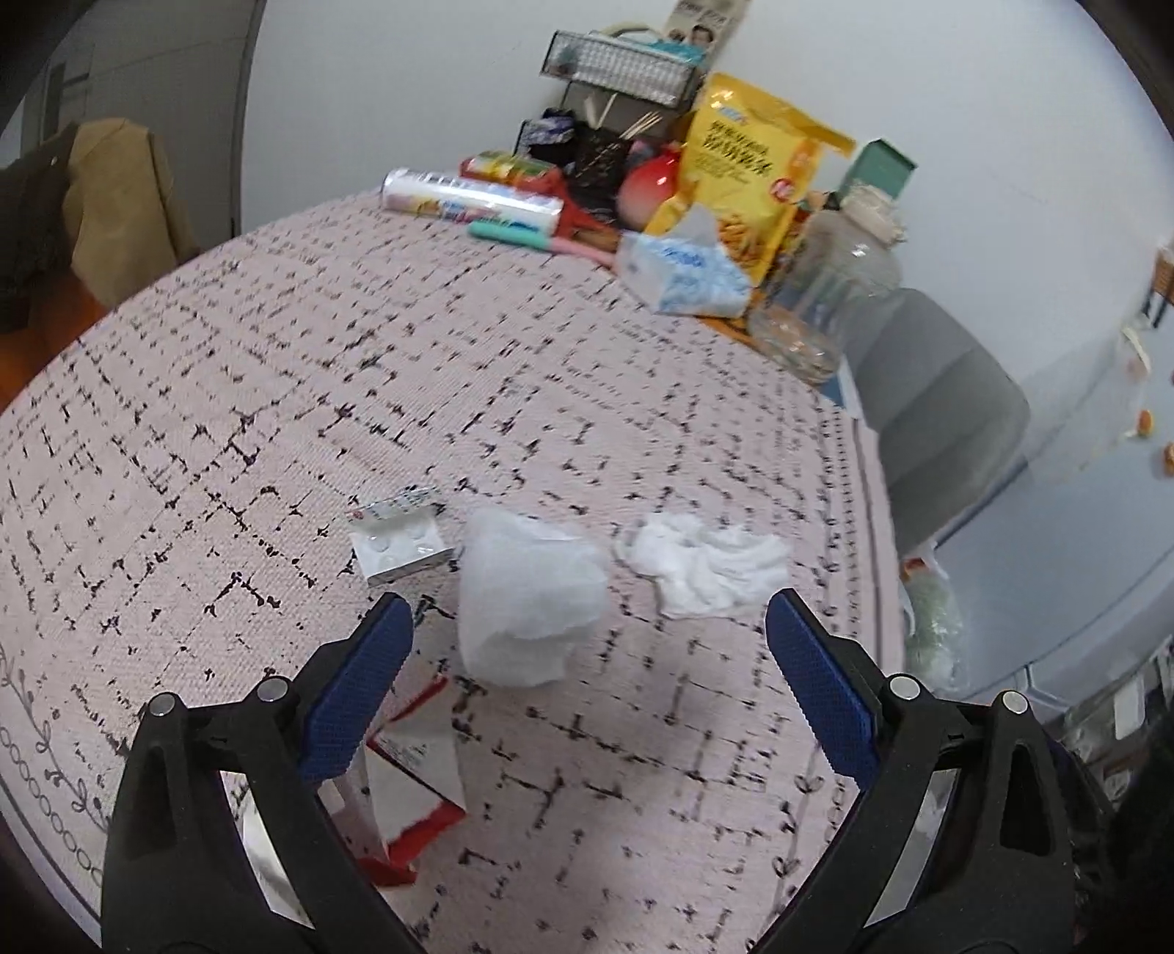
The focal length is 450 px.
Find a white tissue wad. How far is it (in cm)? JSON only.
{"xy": [532, 581], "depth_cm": 14.9}
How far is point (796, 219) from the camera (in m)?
0.511
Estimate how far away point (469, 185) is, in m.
0.403
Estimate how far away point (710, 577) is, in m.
0.207
